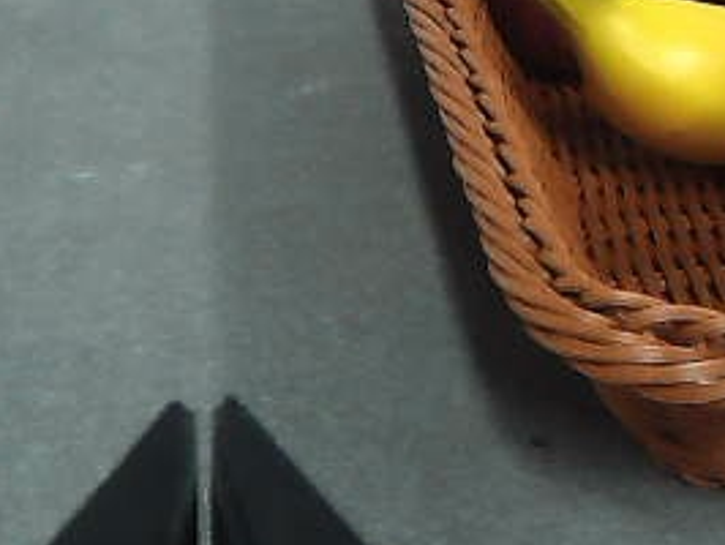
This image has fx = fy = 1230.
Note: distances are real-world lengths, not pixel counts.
The estimated distance from the spot at 347,431 to the spot at 407,241 is 7.0 centimetres.
The distance from the spot at 611,61 to the spot at 421,167 is 7.8 centimetres.
Given the spot at 481,55 and the spot at 421,167, the farther one from the lens is the spot at 421,167.
Judging by eye, the spot at 342,121 is 38.3 centimetres from the camera.
Of the spot at 407,241 and the spot at 347,431, the one sitting further away is the spot at 407,241.
The camera sees the spot at 126,290 at a depth of 32.3 centimetres.
